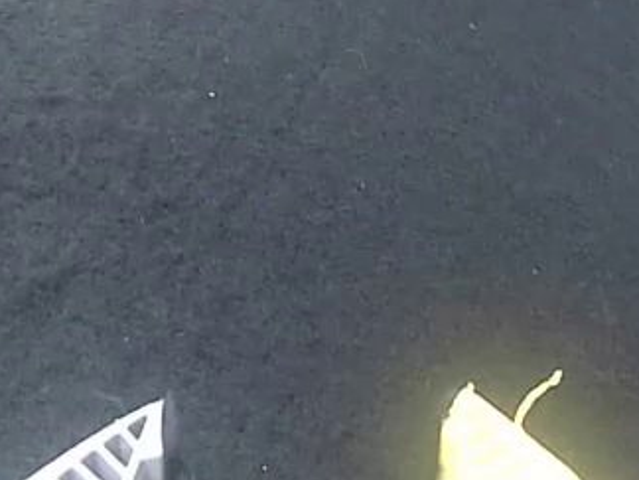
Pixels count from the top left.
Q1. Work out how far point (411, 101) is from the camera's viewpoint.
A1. approximately 28.4 cm

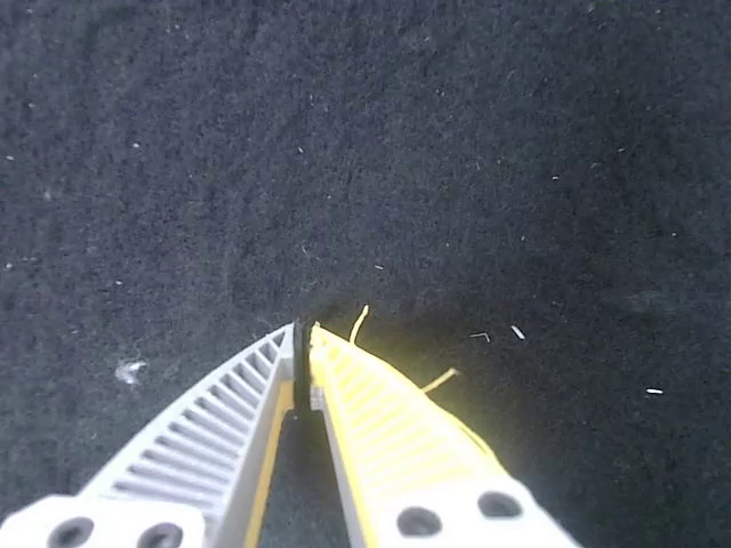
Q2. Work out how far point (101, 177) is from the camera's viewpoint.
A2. approximately 13.1 cm

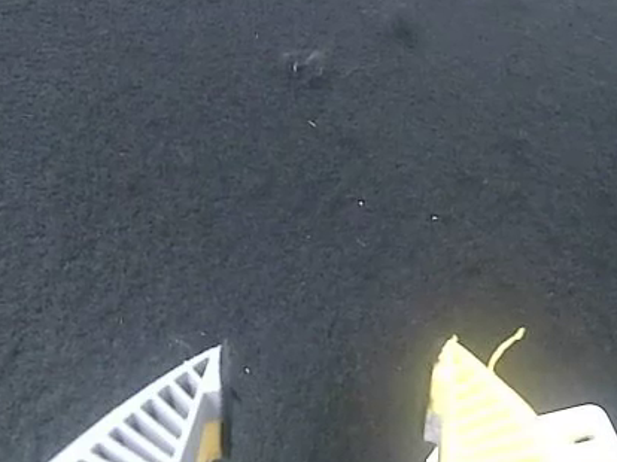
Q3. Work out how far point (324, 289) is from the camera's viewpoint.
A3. approximately 22.4 cm

